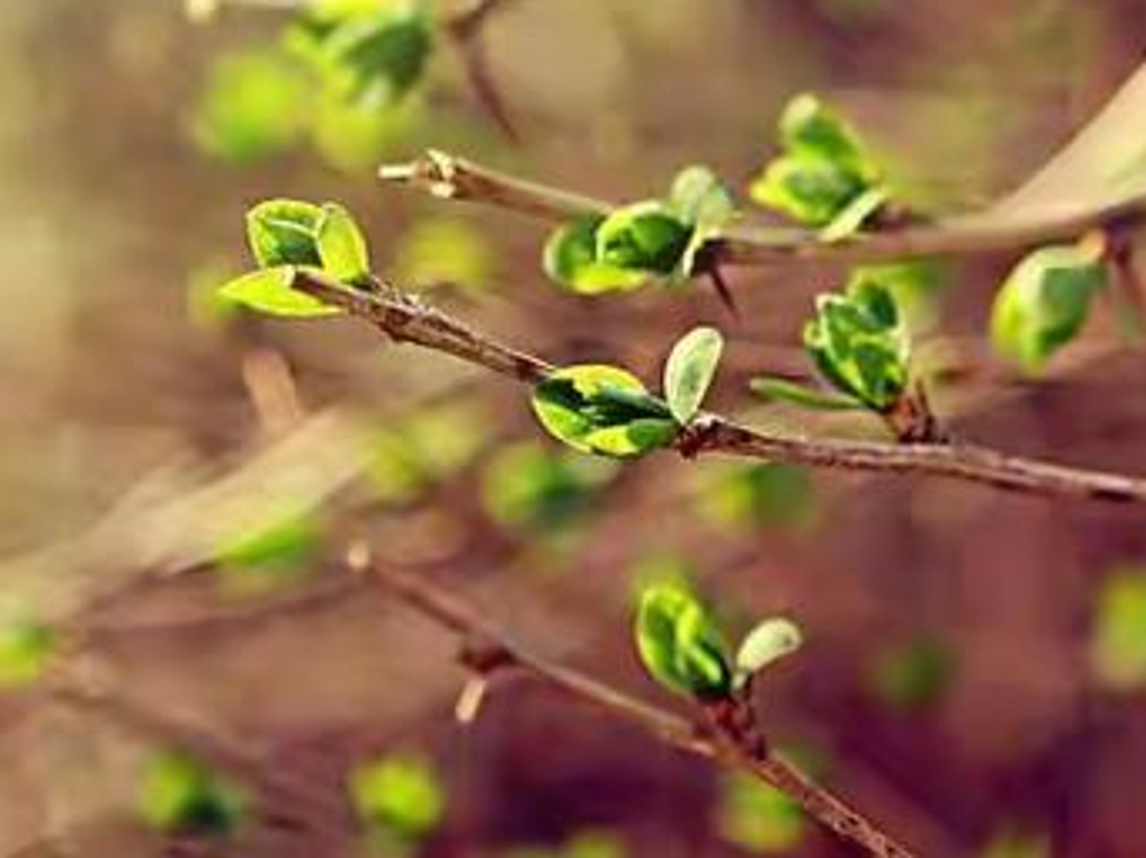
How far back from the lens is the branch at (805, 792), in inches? Approximately 13.4 inches.
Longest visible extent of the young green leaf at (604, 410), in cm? Approximately 1.2 centimetres.
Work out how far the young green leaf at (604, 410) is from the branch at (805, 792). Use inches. Approximately 1.4 inches.
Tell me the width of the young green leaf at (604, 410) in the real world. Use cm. Approximately 0.7 centimetres.
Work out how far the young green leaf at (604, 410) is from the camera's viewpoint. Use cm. Approximately 34.1 centimetres.
